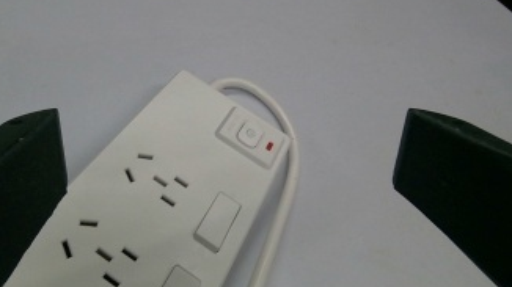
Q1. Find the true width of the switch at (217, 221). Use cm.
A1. 1.4 cm

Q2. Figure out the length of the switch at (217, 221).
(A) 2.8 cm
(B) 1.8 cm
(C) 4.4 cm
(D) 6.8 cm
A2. (A) 2.8 cm

